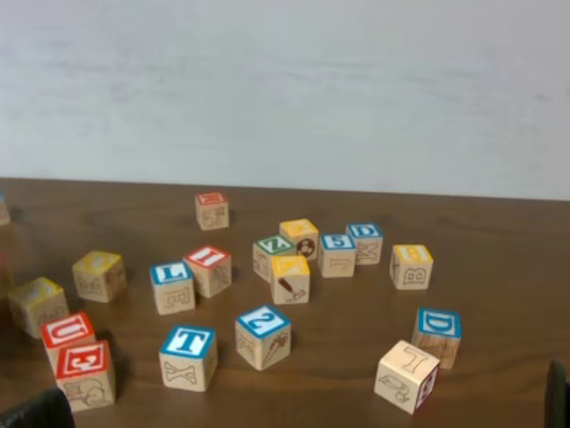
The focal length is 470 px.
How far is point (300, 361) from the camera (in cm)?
34.9
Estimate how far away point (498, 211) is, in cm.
59.5
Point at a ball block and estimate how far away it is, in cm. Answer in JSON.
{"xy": [188, 355], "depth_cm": 30.4}
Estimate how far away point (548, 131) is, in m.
0.592
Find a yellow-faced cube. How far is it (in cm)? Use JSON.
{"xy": [98, 268], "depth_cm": 38.5}
